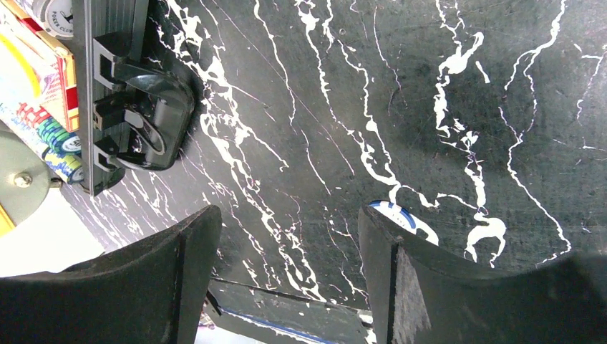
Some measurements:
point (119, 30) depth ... 21 cm
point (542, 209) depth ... 16 cm
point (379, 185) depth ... 21 cm
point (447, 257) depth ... 8 cm
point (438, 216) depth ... 19 cm
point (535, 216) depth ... 16 cm
